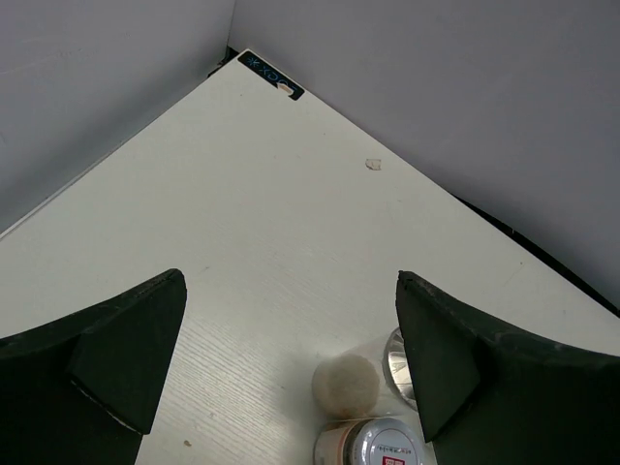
Assess if pixel (608, 333) is at a larger distance from the camera than the silver lid at pixel (397, 363). (yes/no)
Answer: Yes.
Find the distance between the silver lid at pixel (397, 363) and pixel (66, 175). In metres, please.
Answer: 0.396 m.
How far away does the white-lidded jar at pixel (383, 447) sit from the point where this was shot, in metres?
Answer: 0.300 m.
